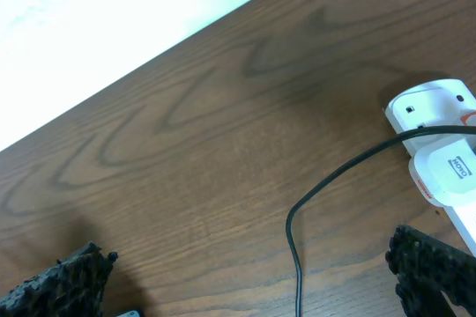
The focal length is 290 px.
(1) Up or down in my own frame, to aim at the narrow white plastic power strip at pixel (439, 102)?
a) up
b) down
Solution: a) up
(2) How far must the jaws travel forward to reach the level of the narrow white plastic power strip at pixel (439, 102)?
a) 17.6 centimeters
b) 10.4 centimeters
Solution: a) 17.6 centimeters
(3) Would the gripper have to move left or right to meet the narrow white plastic power strip at pixel (439, 102)?
a) left
b) right
Solution: b) right
